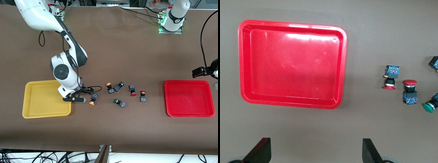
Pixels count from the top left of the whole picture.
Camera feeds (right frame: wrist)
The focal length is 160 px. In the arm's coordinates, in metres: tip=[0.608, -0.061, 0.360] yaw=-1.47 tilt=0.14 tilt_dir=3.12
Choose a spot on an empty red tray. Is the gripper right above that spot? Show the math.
Empty red tray: at (293, 101)
Where the gripper would land: (325, 76)
Offset right in the picture ≈ -0.111 m
Offset up in the picture ≈ -0.081 m
Picture right, in the arm's axes = (cos(yaw), sin(yaw)) = (cos(-1.47), sin(-1.47)) = (0.101, -0.995)
Picture up, in the arm's axes = (-sin(yaw), cos(yaw)) = (0.995, 0.101)
Move = offset right × picture right + offset up × picture up = -0.111 × (0.101, -0.995) + (-0.081) × (0.995, 0.101) = (-0.092, 0.102) m
Goal = tip + move = (0.608, -0.061) + (-0.092, 0.102) = (0.516, 0.041) m
Length of the move = √((-0.092)² + 0.102²) = 0.137 m
Lined up (within 0.02 m)? 0.137 ≥ 0.02, so no
